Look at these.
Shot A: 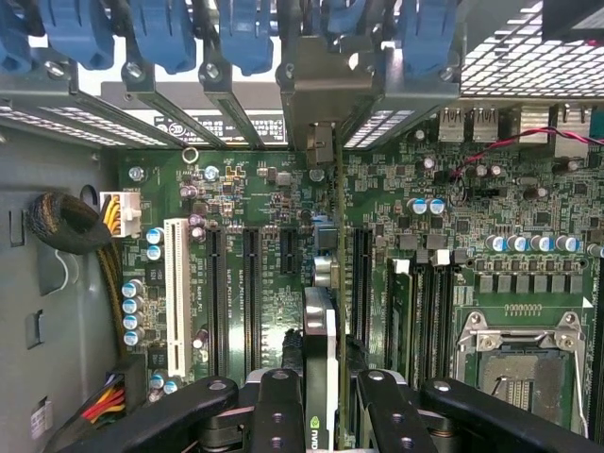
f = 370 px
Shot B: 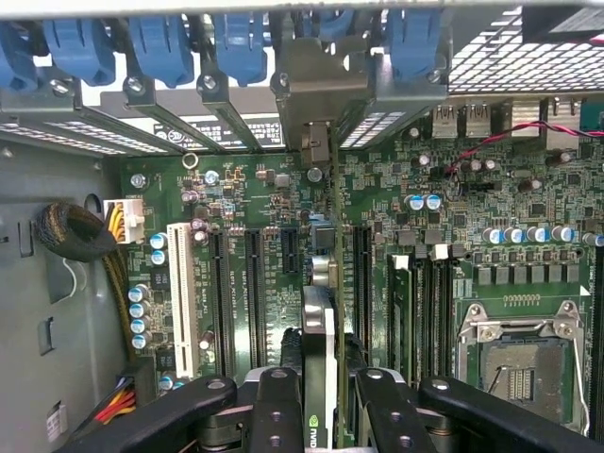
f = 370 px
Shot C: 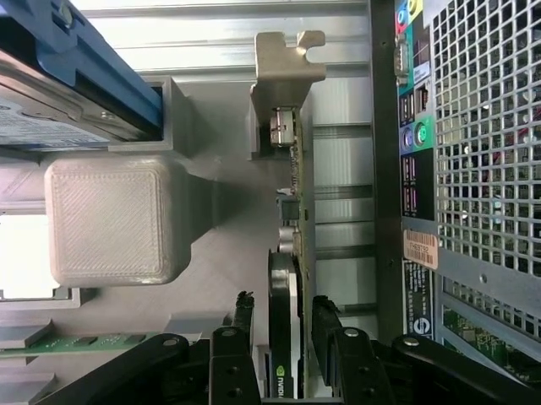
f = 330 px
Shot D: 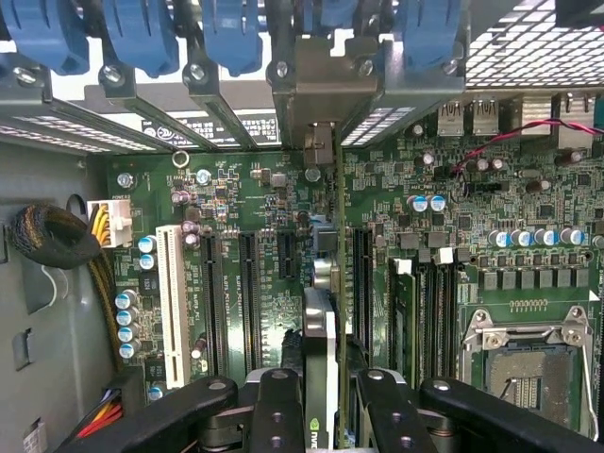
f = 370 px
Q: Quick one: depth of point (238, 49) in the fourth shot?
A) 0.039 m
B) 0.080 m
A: B
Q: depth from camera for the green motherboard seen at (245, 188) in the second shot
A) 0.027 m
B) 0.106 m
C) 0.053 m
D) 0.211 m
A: D
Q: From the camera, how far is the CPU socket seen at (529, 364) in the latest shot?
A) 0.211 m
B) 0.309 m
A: A
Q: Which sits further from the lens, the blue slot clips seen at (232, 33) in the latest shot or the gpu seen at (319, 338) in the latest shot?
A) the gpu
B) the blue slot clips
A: A
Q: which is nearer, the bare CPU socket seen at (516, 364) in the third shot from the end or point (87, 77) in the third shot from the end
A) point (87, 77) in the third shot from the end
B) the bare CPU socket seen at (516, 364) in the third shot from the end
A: A
